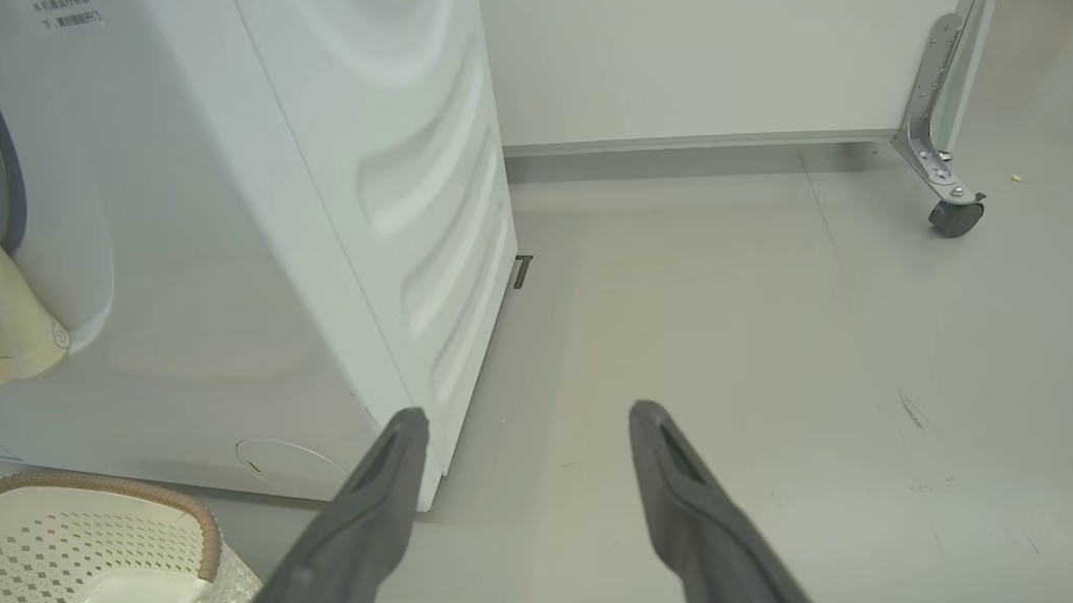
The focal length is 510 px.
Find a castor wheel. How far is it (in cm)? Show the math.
Pixel: (951, 217)
Opposite edges: (928, 219), (978, 220)
Size in pixels = √((978 − 928)² + (220 − 219)²) = 50 px
Real size ≈ 6.5 cm
Depth = focal length × real size ÷ size in pixels = 510 × 6.5 ÷ 50 = 66.3 cm
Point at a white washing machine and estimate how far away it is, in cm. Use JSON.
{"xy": [226, 134], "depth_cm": 22.6}
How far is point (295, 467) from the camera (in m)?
0.45
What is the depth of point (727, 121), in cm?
80.9
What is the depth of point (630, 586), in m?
0.44
